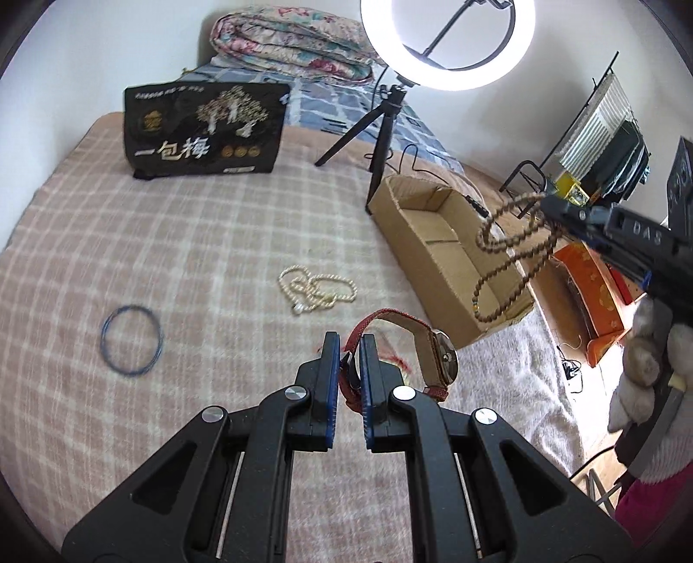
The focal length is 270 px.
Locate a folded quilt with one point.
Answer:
(290, 43)

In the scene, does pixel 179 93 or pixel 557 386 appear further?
pixel 557 386

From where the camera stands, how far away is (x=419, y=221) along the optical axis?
17.24 inches

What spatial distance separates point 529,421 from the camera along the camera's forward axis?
0.884ft

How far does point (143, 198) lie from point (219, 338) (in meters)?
0.229

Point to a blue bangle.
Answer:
(131, 340)

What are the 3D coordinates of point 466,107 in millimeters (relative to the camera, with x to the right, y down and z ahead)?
(825, -1145, 1454)

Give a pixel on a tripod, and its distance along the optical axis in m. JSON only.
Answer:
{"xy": [385, 121], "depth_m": 0.349}

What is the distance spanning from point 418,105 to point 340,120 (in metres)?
1.140

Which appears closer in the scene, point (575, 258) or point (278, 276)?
point (278, 276)

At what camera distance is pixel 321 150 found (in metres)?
0.482

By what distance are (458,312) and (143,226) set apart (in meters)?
0.378

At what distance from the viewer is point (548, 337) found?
1.284 ft

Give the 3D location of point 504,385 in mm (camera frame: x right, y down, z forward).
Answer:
(214, 153, 295)

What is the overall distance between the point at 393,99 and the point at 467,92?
159.2 cm

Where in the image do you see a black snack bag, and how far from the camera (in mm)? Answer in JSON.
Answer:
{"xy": [203, 129], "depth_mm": 285}

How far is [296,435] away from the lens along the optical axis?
65 millimetres

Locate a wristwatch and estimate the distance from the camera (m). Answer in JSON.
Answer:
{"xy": [441, 354], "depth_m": 0.130}

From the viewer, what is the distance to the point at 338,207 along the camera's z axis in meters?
0.389

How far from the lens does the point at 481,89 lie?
1.327 meters

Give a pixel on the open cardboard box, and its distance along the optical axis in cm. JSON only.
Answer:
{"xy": [438, 242], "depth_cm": 41.8}

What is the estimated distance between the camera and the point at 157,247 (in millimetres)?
243
